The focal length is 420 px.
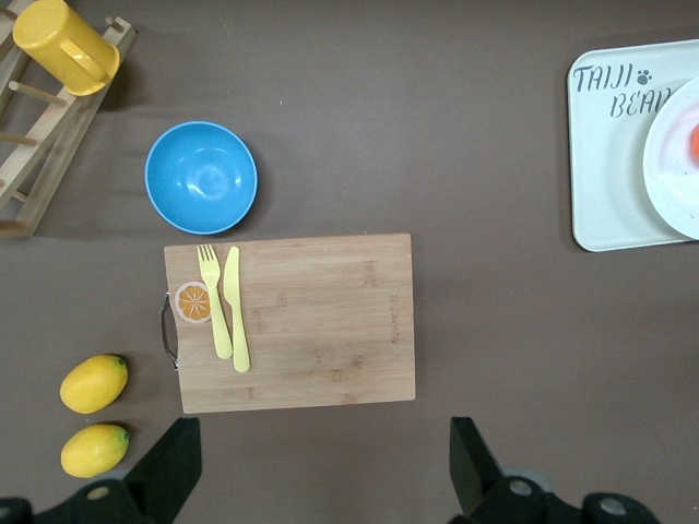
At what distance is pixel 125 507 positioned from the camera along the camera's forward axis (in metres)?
0.098

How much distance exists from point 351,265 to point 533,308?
26.8 cm

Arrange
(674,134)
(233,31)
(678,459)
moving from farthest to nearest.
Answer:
(678,459) → (674,134) → (233,31)

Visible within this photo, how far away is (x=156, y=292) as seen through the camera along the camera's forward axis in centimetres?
58.0

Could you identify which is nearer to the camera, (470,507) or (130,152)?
(470,507)

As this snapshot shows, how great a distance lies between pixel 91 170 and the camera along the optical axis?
0.555 metres

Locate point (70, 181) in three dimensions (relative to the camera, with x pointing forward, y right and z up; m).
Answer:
(0.556, -0.374, 0.113)

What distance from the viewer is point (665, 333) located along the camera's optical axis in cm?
61.3

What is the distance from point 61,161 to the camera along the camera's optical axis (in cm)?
53.6

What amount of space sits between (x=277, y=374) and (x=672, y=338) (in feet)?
1.883

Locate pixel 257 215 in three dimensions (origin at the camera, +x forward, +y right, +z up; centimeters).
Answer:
(57.0, -12.9, 6.9)

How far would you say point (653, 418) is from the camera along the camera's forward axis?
630mm

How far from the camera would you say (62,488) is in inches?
24.14

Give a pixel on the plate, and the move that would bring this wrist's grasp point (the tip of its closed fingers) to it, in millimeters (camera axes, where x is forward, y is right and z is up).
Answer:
(676, 164), offset (415, 457, 204)

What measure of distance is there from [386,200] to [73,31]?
395 millimetres

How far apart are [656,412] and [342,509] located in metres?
0.494

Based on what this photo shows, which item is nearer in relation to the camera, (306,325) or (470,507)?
(470,507)

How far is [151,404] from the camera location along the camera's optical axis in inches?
23.66
